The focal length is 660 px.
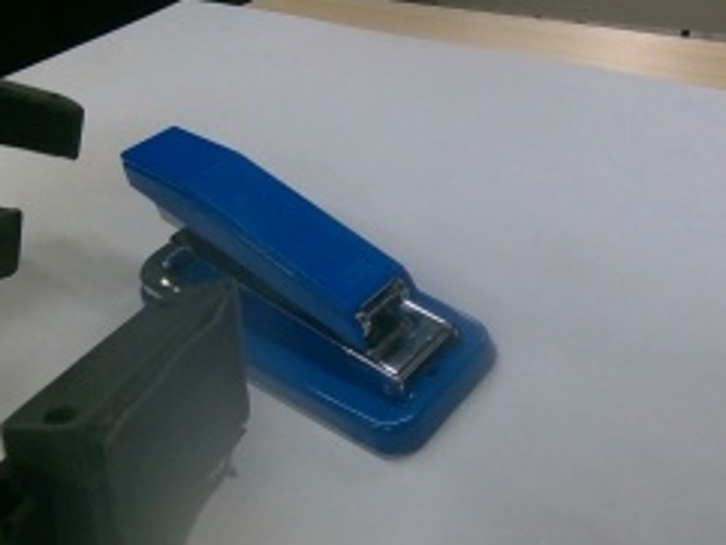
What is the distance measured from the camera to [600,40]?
1.339 ft

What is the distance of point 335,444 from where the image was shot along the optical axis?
189 mm

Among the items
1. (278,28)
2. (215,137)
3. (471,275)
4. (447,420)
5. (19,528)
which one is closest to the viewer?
(19,528)

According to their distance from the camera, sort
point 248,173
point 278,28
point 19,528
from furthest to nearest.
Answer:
point 278,28
point 248,173
point 19,528

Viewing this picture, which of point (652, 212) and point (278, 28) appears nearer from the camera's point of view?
point (652, 212)

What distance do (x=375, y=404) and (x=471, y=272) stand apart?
0.071m

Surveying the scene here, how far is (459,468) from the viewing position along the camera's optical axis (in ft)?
0.565

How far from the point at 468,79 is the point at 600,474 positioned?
0.247 m

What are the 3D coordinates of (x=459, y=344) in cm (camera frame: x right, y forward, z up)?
(2.9, 19.0, -2.1)

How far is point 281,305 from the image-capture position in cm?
20.5

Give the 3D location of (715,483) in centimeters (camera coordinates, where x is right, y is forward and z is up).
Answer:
(8.6, 14.9, -5.2)

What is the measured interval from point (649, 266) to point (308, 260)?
4.50 inches

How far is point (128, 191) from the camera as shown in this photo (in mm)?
337

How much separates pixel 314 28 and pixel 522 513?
0.390m

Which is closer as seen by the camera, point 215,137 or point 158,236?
point 158,236

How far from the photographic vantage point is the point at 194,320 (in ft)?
0.276

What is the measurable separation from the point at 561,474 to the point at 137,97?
1.203 ft

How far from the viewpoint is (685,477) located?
6.00 inches

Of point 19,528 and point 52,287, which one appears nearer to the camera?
point 19,528

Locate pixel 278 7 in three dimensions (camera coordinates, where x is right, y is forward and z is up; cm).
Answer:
(-7.2, 59.2, 23.4)

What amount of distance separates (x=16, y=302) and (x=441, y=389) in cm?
19.0

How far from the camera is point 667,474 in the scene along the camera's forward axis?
0.155 meters

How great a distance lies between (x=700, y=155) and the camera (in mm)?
251
